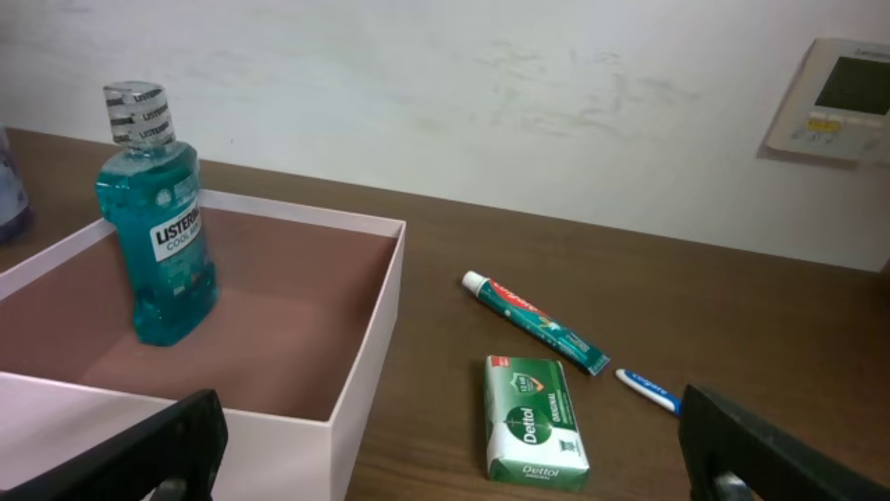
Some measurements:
the mouthwash bottle at (146, 183) offset from the gripper tips along pointing direction - 18.5 centimeters.
the mouthwash bottle at (146, 183) left-right relation to gripper - Left.
